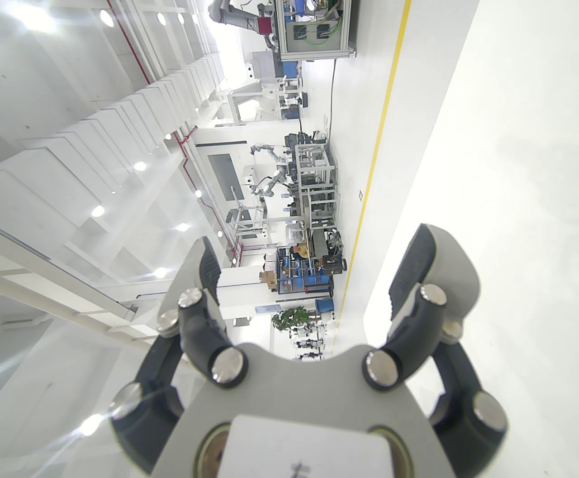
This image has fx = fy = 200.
* **the point at 220,167 distance from lens:** 6.74 meters
* **depth to the point at 98,59:** 3.75 meters
* **farthest of the point at 269,308 and the point at 500,182:** the point at 269,308
